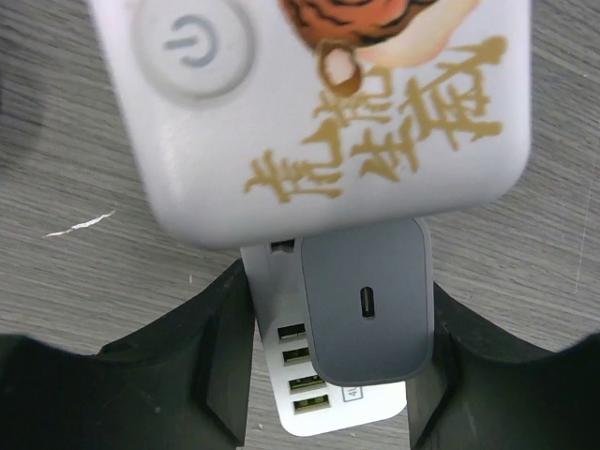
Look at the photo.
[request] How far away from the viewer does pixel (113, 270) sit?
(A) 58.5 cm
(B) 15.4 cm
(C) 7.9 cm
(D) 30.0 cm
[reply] (B)
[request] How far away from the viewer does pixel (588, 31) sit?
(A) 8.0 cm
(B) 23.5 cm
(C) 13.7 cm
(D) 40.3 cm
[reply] (C)
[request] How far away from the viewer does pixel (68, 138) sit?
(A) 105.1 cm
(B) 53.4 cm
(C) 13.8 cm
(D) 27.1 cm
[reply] (C)
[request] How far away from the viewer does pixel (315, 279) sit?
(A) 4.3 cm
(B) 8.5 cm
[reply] (B)
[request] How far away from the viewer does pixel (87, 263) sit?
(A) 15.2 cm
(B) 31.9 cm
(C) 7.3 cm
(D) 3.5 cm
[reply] (A)
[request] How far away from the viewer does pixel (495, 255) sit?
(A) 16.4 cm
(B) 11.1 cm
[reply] (A)
